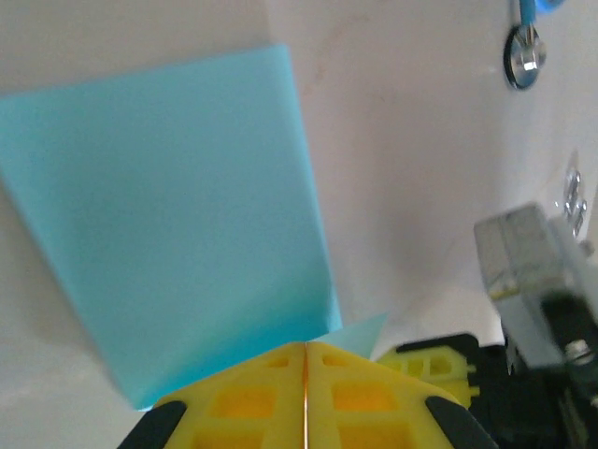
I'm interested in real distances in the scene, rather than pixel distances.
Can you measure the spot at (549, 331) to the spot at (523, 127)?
approx. 264 millimetres
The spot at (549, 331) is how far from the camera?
approx. 101 millimetres
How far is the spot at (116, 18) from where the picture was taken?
approx. 102 millimetres
